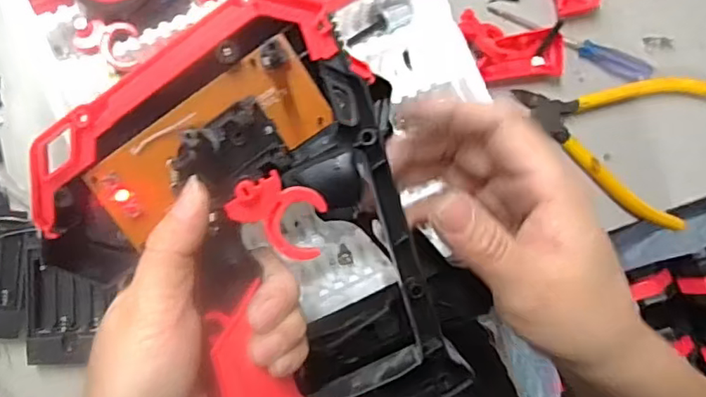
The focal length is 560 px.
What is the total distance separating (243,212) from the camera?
0.715 ft

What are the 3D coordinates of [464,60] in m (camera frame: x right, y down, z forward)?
(0.068, -0.087, 0.381)

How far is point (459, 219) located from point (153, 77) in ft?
0.421

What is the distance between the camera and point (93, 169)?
217 mm

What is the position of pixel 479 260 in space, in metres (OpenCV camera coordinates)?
(0.046, 0.024, 0.221)

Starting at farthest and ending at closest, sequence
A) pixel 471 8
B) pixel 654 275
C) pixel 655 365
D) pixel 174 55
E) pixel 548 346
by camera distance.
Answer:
pixel 654 275, pixel 471 8, pixel 655 365, pixel 548 346, pixel 174 55

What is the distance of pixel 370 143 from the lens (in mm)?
227

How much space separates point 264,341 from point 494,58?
0.922ft

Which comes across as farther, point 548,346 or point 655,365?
point 655,365

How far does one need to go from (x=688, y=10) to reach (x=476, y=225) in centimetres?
34.9

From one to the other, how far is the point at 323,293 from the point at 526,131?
0.168m

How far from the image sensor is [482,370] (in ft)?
1.065

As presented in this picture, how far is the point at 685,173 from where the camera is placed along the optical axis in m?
0.451

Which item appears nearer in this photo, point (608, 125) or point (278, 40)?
point (278, 40)

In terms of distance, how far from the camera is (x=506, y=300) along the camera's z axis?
232 millimetres

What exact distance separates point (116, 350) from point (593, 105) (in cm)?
36.7

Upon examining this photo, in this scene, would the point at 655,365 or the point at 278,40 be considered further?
the point at 655,365

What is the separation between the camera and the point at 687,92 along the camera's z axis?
450mm

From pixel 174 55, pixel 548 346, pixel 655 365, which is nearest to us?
pixel 174 55

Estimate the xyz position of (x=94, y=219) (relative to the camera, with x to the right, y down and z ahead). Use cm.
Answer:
(-11.3, 0.9, 23.0)

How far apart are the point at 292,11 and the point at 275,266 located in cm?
10.0

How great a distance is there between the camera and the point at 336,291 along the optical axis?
35.1 cm

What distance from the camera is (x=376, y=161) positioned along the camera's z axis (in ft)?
0.748
